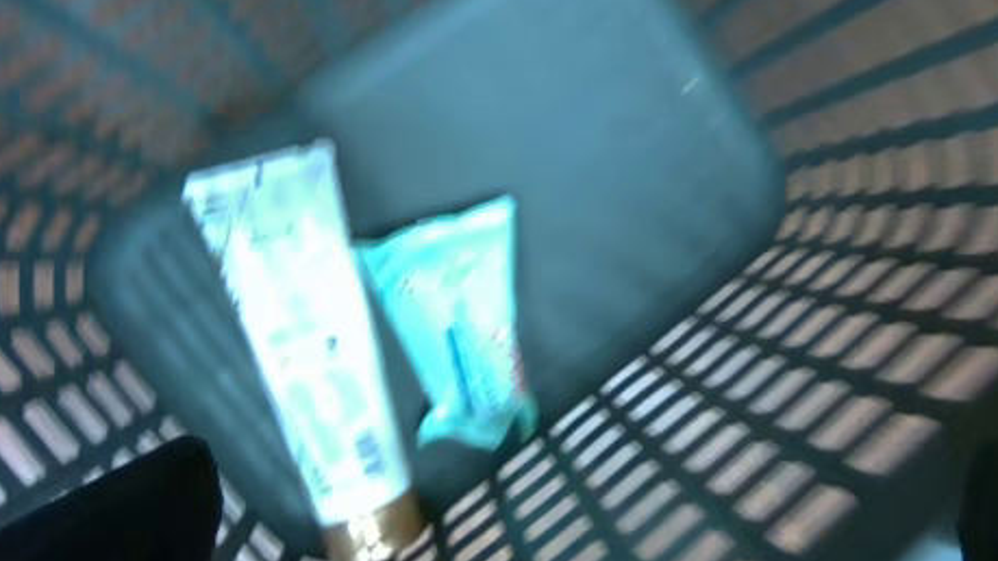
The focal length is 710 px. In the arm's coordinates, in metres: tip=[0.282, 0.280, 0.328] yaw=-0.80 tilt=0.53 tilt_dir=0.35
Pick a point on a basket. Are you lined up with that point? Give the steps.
Basket: at (907, 196)
Going straight down, the gripper lands at: (451, 300)
Error right in the picture ~ 0.198 m
Error up in the picture ~ 0.055 m
Picture right, in the arm's axes = (cos(yaw), sin(yaw)) = (cos(-0.80), sin(-0.80)) = (0.697, -0.717)
Picture up, in the arm's axes = (-sin(yaw), cos(yaw)) = (0.717, 0.697)
Move = error right * picture right + error up * picture up = 0.198 * (0.697, -0.717) + 0.055 * (0.717, 0.697) = (0.177, -0.104) m
Goal = tip + move = (0.282, 0.280) + (0.177, -0.104) = (0.459, 0.176) m
Length of the move = sqrt(0.177**2 + (-0.104)**2) = 0.205 m
Lined up (within 0.02 m)? 0.205 >= 0.02, so no
